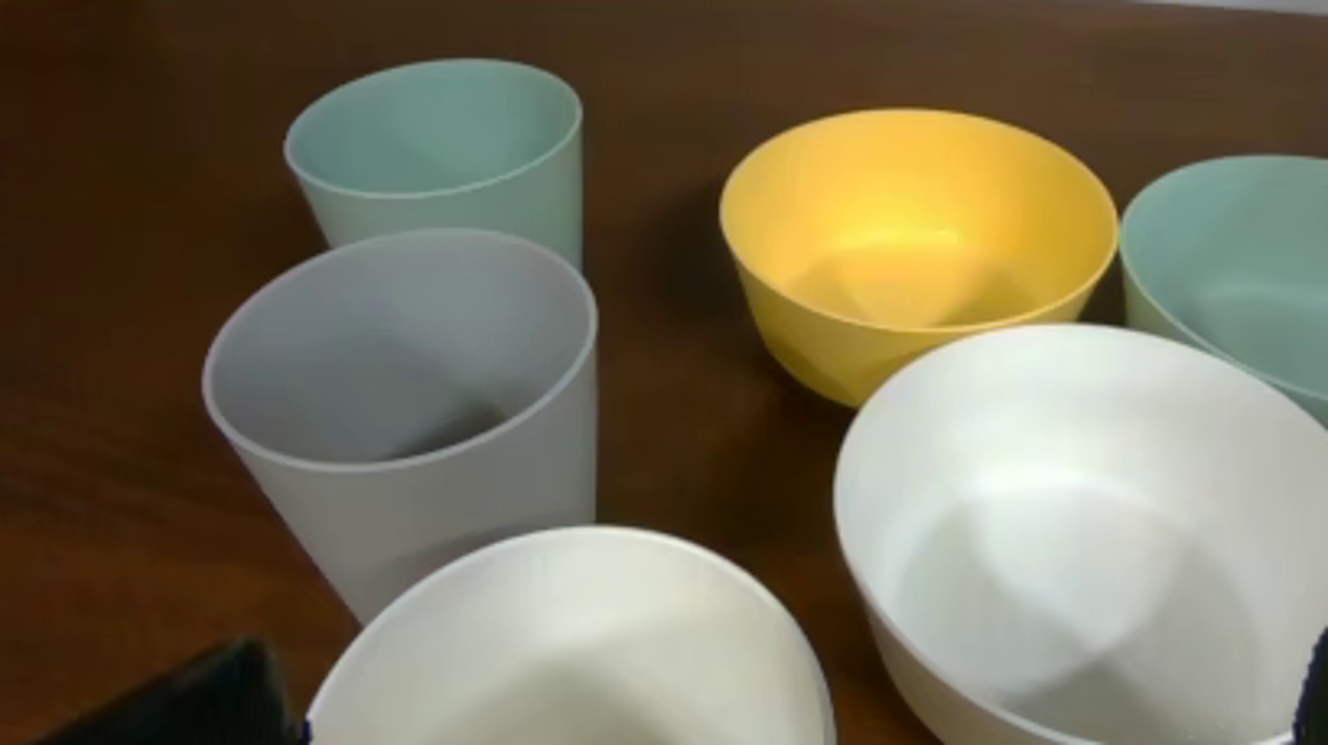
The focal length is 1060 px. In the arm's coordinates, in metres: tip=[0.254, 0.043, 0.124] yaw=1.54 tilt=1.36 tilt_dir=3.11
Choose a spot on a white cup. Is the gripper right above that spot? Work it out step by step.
White cup: at (398, 385)
Where the gripper would land: below the image
Offset right in the image ~ -0.101 m
Offset up in the image ~ 0.139 m
Image right, in the arm's axes = (cos(yaw), sin(yaw)) = (cos(1.54), sin(1.54)) = (0.031, 1.000)
Image up, in the arm's axes = (-sin(yaw), cos(yaw)) = (-1.000, 0.031)
Move = offset right * image right + offset up * image up = -0.101 * (0.031, 1.000) + 0.139 * (-1.000, 0.031) = (-0.142, -0.097) m
New position = tip + move = (0.254, 0.043) + (-0.142, -0.097) = (0.112, -0.054) m
Length of the move = sqrt((-0.142)**2 + (-0.097)**2) = 0.172 m
Lined up (within 0.02 m)? 0.172 >= 0.02, so no
